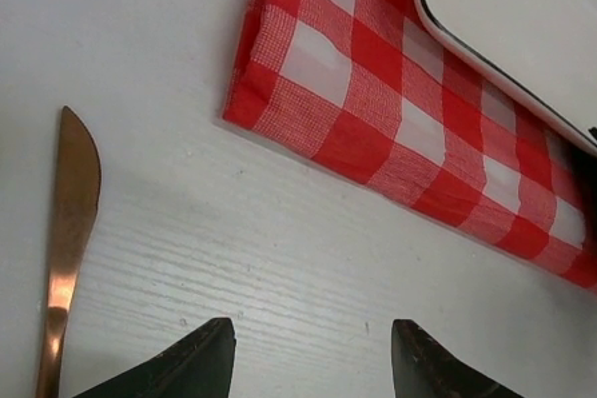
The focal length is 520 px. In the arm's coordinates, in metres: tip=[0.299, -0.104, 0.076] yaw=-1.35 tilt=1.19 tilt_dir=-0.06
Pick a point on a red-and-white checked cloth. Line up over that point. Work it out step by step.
Red-and-white checked cloth: pixel (341, 78)
Going straight down, the gripper lands at: (222, 346)
Offset right in the image: about 0.040 m
Offset up in the image: about 0.118 m
Image right, in the arm's axes = (cos(yaw), sin(yaw)) = (cos(-1.35), sin(-1.35)) = (0.219, -0.976)
Image up, in the arm's axes = (-sin(yaw), cos(yaw)) = (0.976, 0.219)
Move = offset right * image right + offset up * image up = 0.040 * (0.219, -0.976) + 0.118 * (0.976, 0.219) = (0.124, -0.013) m
Goal = tip + move = (0.299, -0.104) + (0.124, -0.013) = (0.423, -0.117) m
Distance to move = sqrt(0.124^2 + (-0.013)^2) = 0.125 m
Lined up before moving (within 0.02 m)? 0.125 >= 0.02, so no
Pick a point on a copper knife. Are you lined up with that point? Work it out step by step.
Copper knife: pixel (79, 172)
Going straight down, the gripper lands at: (222, 346)
Offset right in the image: about -0.058 m
Offset up in the image: about 0.060 m
Image right, in the arm's axes = (cos(yaw), sin(yaw)) = (cos(-1.35), sin(-1.35)) = (0.219, -0.976)
Image up, in the arm's axes = (-sin(yaw), cos(yaw)) = (0.976, 0.219)
Move = offset right * image right + offset up * image up = -0.058 * (0.219, -0.976) + 0.060 * (0.976, 0.219) = (0.046, 0.070) m
Goal = tip + move = (0.299, -0.104) + (0.046, 0.070) = (0.345, -0.034) m
Distance to move = sqrt(0.046^2 + 0.070^2) = 0.084 m
Lined up (within 0.02 m)? 0.084 >= 0.02, so no
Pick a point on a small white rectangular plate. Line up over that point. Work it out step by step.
Small white rectangular plate: pixel (542, 18)
Going straight down, the gripper lands at: (222, 346)
Offset right in the image: about 0.220 m
Offset up in the image: about 0.238 m
Image right, in the arm's axes = (cos(yaw), sin(yaw)) = (cos(-1.35), sin(-1.35)) = (0.219, -0.976)
Image up, in the arm's axes = (-sin(yaw), cos(yaw)) = (0.976, 0.219)
Move = offset right * image right + offset up * image up = 0.220 * (0.219, -0.976) + 0.238 * (0.976, 0.219) = (0.280, -0.163) m
Goal = tip + move = (0.299, -0.104) + (0.280, -0.163) = (0.579, -0.267) m
Distance to move = sqrt(0.280^2 + (-0.163)^2) = 0.324 m
Lined up before moving (within 0.02 m)? 0.324 >= 0.02, so no
